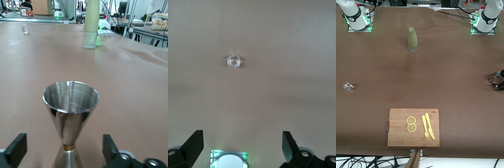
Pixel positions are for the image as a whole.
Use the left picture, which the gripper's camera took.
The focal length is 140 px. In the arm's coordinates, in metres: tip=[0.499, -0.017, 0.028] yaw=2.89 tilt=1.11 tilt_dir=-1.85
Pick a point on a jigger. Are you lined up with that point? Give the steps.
Jigger: at (70, 115)
Going straight down, the gripper lands at: (65, 137)
Error right in the picture: about 0.006 m
Error up in the picture: about -0.027 m, after correcting for the viewing angle (in raw pixels, the point is above the landing spot)
Picture right, in the arm's axes = (cos(yaw), sin(yaw)) = (cos(2.89), sin(2.89)) = (-0.969, 0.249)
Picture up, in the arm's axes = (-sin(yaw), cos(yaw)) = (-0.249, -0.969)
Move = error right * picture right + error up * picture up = 0.006 * (-0.969, 0.249) + (-0.027) * (-0.249, -0.969) = (0.001, 0.028) m
Goal = tip + move = (0.499, -0.017) + (0.001, 0.028) = (0.500, 0.011) m
Distance to move = sqrt(0.001^2 + 0.028^2) = 0.028 m
Lined up (within 0.02 m)? 0.028 >= 0.02, so no
